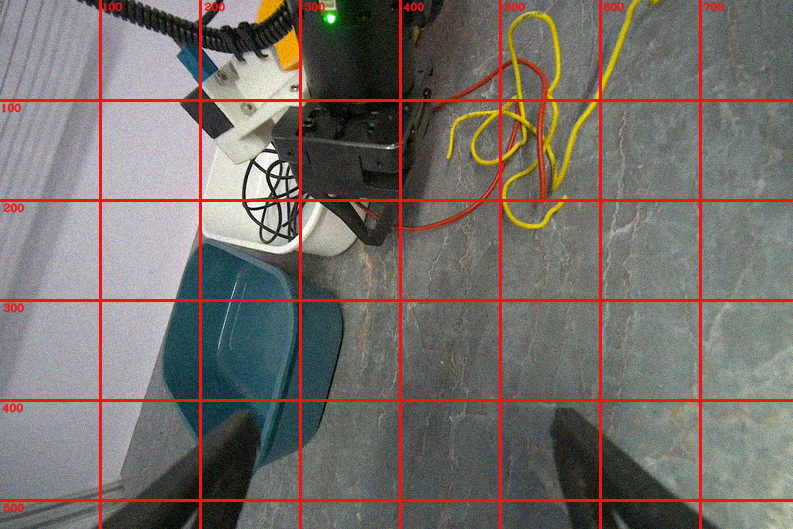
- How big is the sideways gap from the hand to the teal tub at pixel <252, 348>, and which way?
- left 172 millimetres
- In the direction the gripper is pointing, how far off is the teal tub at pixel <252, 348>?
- 218 millimetres
